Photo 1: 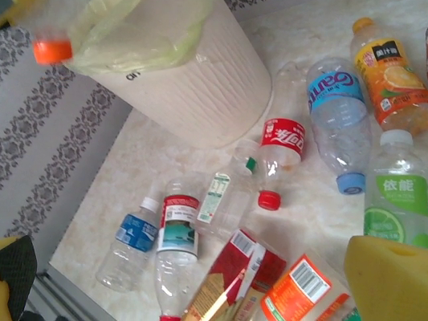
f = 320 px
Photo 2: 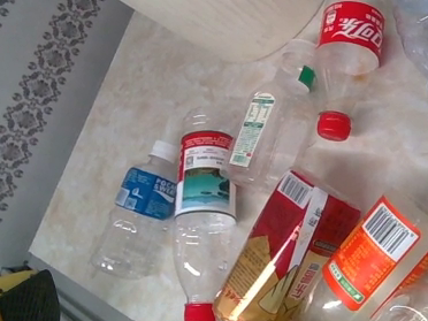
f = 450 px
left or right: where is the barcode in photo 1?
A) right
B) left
A
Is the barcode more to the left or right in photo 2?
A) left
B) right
B
